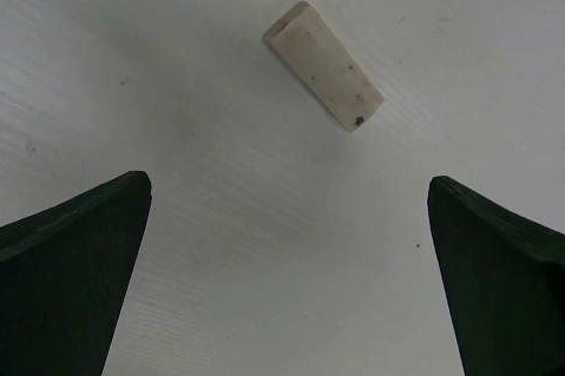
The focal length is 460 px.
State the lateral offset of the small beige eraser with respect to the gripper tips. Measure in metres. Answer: 0.005 right
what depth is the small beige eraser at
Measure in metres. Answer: 0.168
